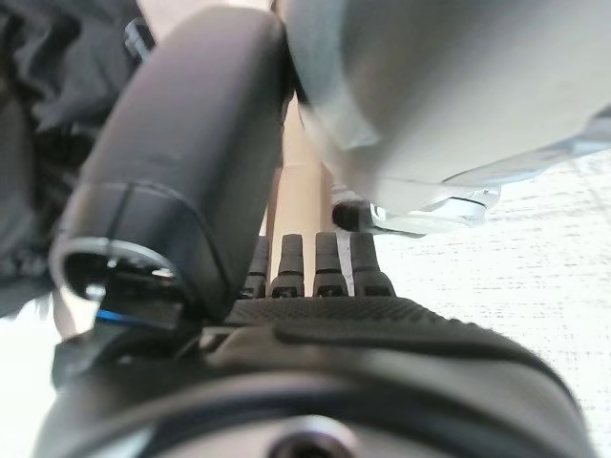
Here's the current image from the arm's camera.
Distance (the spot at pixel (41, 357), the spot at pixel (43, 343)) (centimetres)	1.6
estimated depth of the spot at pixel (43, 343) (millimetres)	334
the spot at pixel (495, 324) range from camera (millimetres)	514
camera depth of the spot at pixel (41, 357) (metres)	0.331
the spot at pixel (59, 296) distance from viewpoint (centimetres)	34.7
